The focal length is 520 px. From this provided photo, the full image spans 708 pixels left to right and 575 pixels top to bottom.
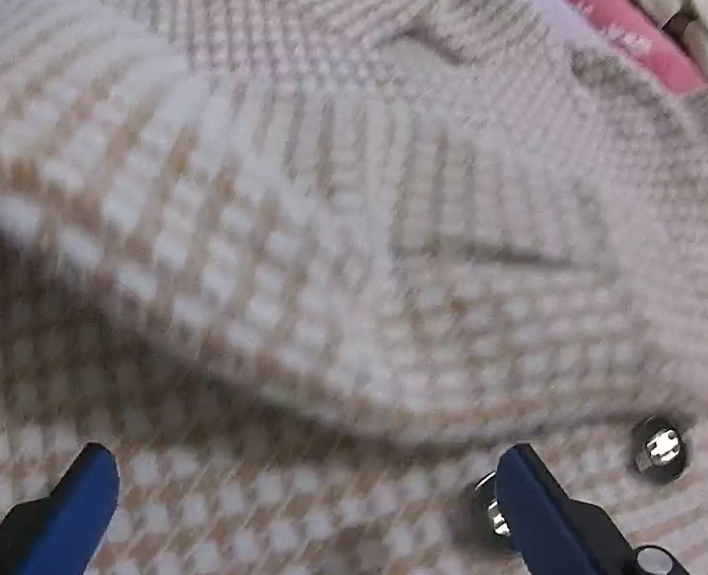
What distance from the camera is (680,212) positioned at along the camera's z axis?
0.930 feet

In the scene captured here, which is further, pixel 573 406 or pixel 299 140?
pixel 299 140

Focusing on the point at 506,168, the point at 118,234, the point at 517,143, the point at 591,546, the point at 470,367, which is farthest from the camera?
the point at 517,143

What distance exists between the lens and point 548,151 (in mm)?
276

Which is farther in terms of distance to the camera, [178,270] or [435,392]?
[435,392]

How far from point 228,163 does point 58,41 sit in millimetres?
62

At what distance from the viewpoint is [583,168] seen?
0.281 meters

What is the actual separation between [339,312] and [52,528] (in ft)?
0.301

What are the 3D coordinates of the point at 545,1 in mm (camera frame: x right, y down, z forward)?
(192, -278, 430)

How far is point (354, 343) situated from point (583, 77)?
31.9 centimetres

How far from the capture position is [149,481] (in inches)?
4.83

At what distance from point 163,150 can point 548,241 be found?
13.9cm

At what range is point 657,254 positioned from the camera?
21.2 cm

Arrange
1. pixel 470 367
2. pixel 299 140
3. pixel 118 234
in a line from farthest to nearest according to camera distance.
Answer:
pixel 299 140 → pixel 470 367 → pixel 118 234

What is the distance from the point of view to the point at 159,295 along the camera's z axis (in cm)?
10.0

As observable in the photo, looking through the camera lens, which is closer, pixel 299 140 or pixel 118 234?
pixel 118 234

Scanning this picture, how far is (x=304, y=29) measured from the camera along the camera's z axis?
0.267 meters

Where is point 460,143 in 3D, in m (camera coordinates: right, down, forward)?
(0.047, -0.063, 0.219)

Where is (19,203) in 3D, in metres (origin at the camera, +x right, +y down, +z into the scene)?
(-0.061, -0.016, 0.081)

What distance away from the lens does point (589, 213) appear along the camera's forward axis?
0.680 ft

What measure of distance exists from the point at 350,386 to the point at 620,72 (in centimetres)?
34.5

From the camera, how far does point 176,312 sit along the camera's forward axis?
10.2cm

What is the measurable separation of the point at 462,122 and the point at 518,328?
0.122 meters
